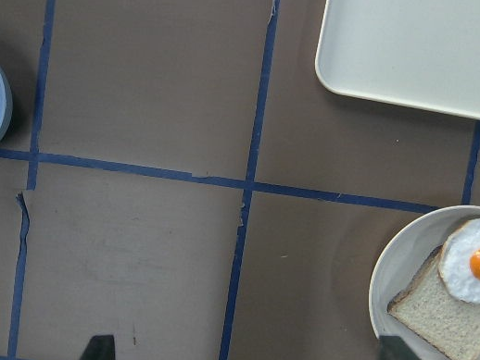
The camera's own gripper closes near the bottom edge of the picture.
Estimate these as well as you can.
How far should I advance the hand so its fingertips are level with the bread at (x=459, y=327)? I need it in inches. A rough figure will do. 12 inches
Sideways, where's the bread at (x=459, y=327) compared to the fingertips? I need it in inches. A rough figure will do. 10 inches right
Is the plate at (x=409, y=248) positioned to the left or right of the gripper in this frame? right
how far do the fingers have to go forward to get to the plate at (x=409, y=248)
I need it in inches. A rough figure will do. 12 inches
